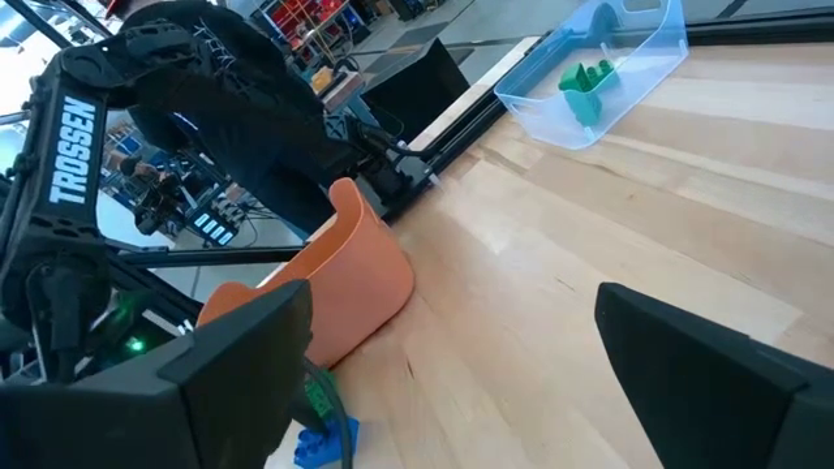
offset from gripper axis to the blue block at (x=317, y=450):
10.3 cm to the left; 27.8 cm down.
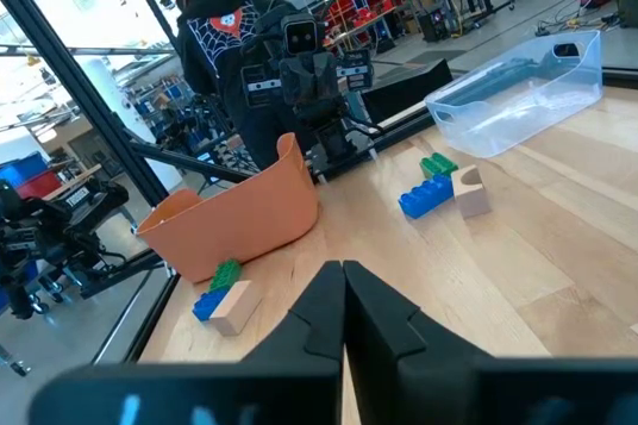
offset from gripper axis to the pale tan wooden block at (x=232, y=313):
9.6 cm to the left; 20.4 cm down.
